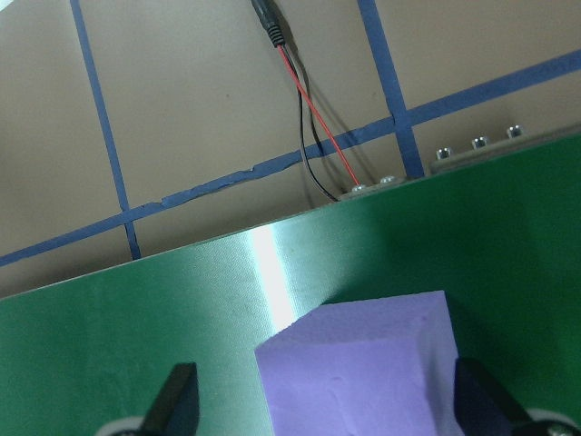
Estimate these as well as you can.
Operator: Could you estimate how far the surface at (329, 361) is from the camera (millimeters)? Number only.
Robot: 141
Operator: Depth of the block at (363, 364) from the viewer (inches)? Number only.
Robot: 5.3
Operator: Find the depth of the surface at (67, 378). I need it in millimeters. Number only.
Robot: 297
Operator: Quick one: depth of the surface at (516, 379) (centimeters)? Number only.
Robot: 17.3
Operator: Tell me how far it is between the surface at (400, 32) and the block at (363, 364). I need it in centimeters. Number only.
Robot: 19.8
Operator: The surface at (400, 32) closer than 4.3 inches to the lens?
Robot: No
